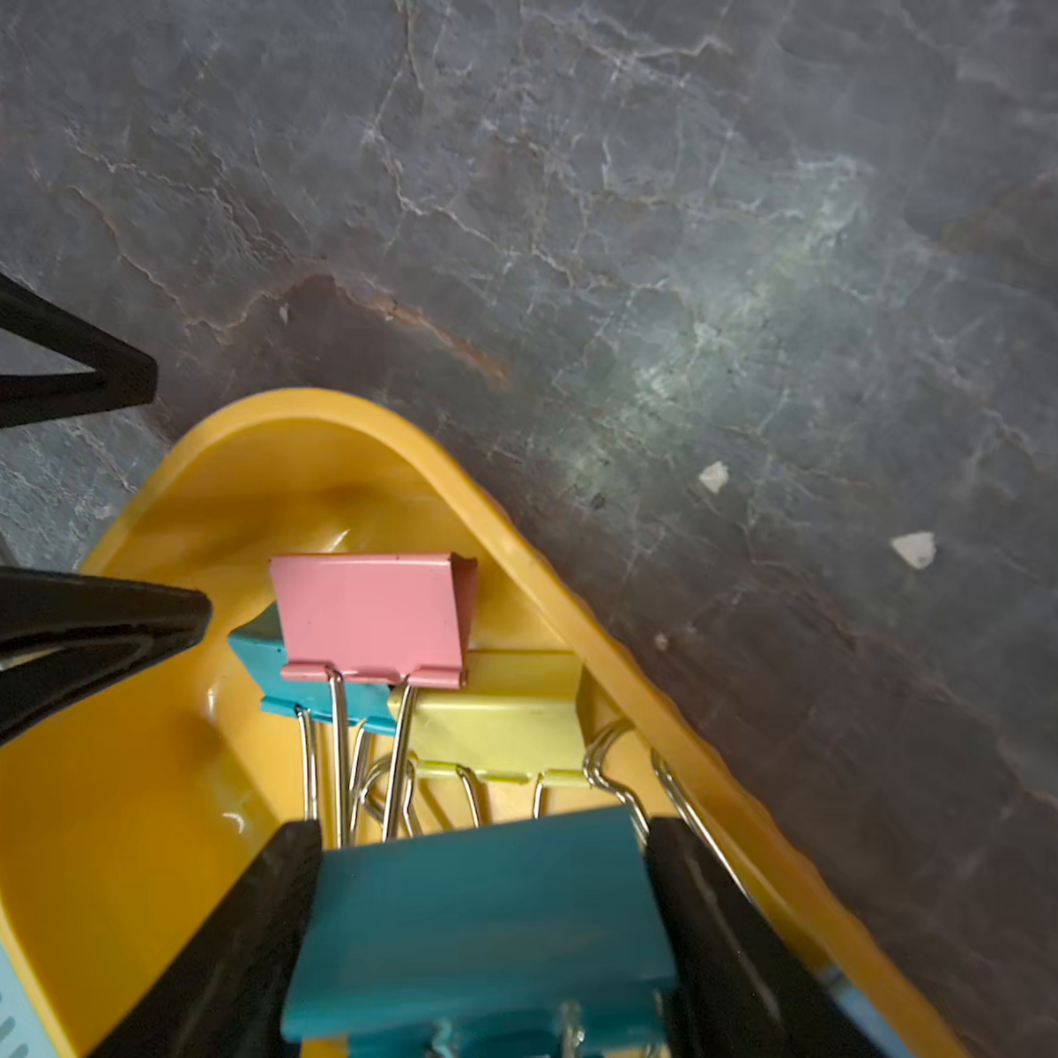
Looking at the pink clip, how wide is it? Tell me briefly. About 3.2 cm across.
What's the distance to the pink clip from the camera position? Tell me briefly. Depth: 15.5 cm.
